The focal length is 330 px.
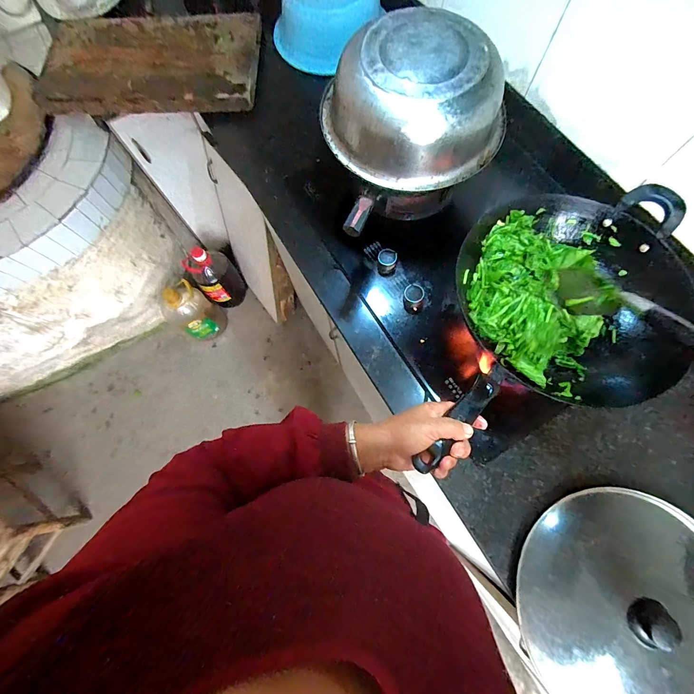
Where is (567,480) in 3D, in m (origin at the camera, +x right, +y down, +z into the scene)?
(0.376, 0.227, 0.557)

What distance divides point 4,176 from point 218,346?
2.711ft

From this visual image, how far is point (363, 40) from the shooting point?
0.50 meters

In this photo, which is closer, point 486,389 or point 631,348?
point 486,389

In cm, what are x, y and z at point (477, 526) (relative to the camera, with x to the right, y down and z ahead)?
(21.9, 30.0, 54.7)

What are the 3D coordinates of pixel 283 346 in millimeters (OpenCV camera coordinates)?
(-284, -3, 1451)

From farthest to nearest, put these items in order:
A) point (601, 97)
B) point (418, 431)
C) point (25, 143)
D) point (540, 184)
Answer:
point (25, 143) > point (540, 184) > point (601, 97) > point (418, 431)

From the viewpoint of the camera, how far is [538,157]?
0.73m

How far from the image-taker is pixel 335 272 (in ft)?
2.28

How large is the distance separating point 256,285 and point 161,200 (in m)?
0.50

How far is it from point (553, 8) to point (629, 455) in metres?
0.79

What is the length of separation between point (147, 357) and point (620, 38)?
5.607 ft

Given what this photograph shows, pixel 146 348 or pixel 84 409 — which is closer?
pixel 84 409

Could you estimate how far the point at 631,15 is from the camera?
0.49 m

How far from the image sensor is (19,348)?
1098mm

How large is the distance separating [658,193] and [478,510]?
567mm

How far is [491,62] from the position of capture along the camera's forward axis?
0.48 m

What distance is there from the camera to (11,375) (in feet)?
3.84

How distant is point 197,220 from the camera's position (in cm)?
129.1

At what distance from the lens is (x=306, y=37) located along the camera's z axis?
83.6 centimetres

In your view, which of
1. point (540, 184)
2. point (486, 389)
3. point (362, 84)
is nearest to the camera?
point (486, 389)

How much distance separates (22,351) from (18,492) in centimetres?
55.5
